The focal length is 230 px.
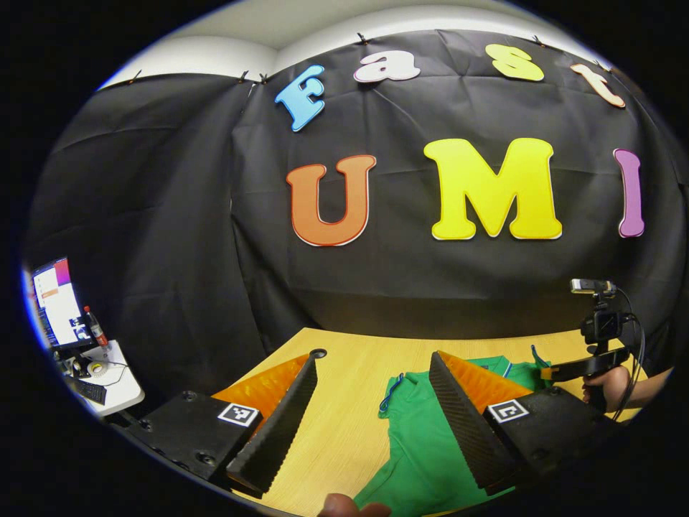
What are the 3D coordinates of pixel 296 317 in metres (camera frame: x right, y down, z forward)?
(-0.187, 0.248, 0.830)

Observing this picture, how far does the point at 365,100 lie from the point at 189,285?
37.62 inches

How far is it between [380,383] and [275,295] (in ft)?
1.75

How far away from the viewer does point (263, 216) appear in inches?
31.25

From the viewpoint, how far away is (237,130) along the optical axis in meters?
0.82

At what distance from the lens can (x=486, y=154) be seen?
1.567 feet

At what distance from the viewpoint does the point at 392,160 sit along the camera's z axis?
1.980 ft

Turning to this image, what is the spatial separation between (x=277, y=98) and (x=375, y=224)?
0.84 meters

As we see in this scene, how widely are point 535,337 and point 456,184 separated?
58.8cm

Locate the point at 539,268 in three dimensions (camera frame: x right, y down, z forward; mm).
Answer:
(504, 26, 440)

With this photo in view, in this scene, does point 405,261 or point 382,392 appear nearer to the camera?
point 382,392

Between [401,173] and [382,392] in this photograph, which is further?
[401,173]

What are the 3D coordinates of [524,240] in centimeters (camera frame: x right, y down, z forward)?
(46.5, -5.8, 46.4)

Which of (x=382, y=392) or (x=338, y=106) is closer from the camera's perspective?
(x=382, y=392)

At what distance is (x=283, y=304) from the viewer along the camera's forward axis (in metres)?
0.83

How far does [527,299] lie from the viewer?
475 millimetres

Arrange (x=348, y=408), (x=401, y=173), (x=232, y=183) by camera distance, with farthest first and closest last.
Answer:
(x=232, y=183) > (x=401, y=173) > (x=348, y=408)

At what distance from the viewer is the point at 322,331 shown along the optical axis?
2.510ft

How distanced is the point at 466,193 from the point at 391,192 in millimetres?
208

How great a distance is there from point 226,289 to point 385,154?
779mm

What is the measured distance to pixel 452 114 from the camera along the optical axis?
50.2cm

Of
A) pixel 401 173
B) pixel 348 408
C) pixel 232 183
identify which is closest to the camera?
pixel 348 408

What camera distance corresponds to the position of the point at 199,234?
737mm
